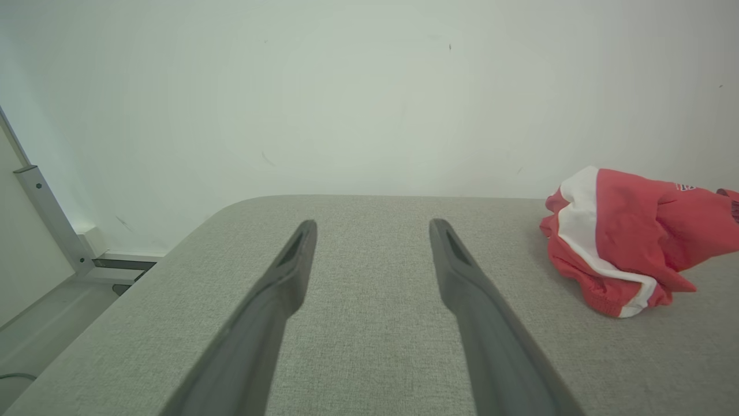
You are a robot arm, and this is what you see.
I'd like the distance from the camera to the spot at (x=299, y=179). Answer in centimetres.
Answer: 66.4
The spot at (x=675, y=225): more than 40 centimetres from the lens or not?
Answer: No.
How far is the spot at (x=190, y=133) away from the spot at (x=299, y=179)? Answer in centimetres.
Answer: 26.9
